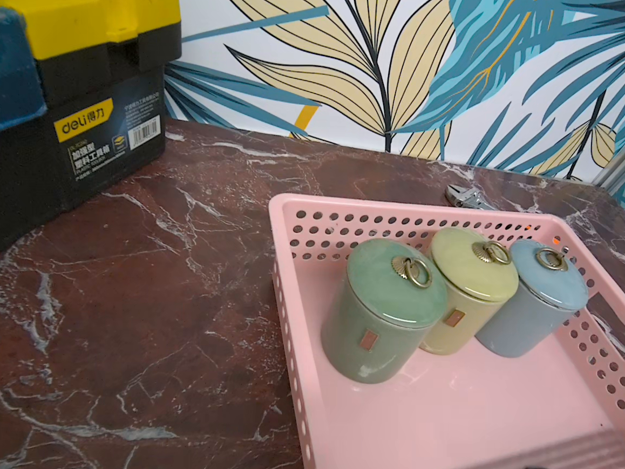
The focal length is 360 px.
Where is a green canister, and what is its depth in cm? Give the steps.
Location: (392, 299)
Opposite edges: (337, 296), (427, 331)
Apparent span = sqrt((427 - 337)^2 + (331 - 296)^2) = 97 px
True span: about 6.8 cm
Distance from the camera = focal length * true span / apparent span = 360 * 6.8 / 97 = 25.2 cm
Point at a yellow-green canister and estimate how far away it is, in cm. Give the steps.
Location: (471, 260)
Opposite edges: (467, 341), (477, 233)
Apparent span = sqrt((477 - 467)^2 + (341 - 233)^2) = 108 px
True span: about 9.1 cm
Distance from the camera = focal length * true span / apparent span = 360 * 9.1 / 108 = 30.3 cm
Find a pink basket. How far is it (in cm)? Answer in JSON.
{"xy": [420, 447], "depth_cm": 28.6}
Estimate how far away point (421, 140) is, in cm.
61.0
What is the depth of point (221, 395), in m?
0.265
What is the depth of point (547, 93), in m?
0.614
